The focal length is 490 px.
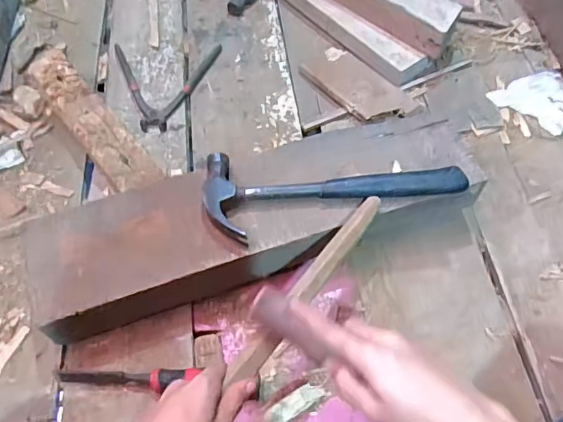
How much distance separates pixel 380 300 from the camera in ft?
2.096

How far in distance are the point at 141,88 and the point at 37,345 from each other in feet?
1.471

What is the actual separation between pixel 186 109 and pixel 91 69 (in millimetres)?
218

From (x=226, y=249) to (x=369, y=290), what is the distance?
0.664 feet

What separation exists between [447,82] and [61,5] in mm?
772

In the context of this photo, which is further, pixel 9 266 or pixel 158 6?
pixel 158 6

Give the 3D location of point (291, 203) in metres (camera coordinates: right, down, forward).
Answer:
(0.012, -0.009, 0.608)

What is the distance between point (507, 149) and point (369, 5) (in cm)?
34.8

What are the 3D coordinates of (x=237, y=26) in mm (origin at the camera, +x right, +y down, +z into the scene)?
(-83, -348, 924)

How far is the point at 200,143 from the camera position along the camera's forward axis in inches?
30.72

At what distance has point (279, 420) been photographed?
1.775ft

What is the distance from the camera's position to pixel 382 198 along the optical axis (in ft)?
1.982

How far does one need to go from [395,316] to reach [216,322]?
231 millimetres

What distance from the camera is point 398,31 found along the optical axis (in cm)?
84.1

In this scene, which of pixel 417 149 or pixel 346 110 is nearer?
pixel 417 149

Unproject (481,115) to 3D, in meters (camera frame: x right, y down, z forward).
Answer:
(0.326, -0.156, 0.796)

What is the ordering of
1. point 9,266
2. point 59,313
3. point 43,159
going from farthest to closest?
point 43,159 > point 9,266 > point 59,313

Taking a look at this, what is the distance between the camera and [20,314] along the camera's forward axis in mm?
630

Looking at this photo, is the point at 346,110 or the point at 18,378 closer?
the point at 18,378

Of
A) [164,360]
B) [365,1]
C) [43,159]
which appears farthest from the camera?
[365,1]

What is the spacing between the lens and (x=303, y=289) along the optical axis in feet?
1.616

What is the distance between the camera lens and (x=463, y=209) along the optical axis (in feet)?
2.298

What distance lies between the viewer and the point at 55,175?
75.2 cm
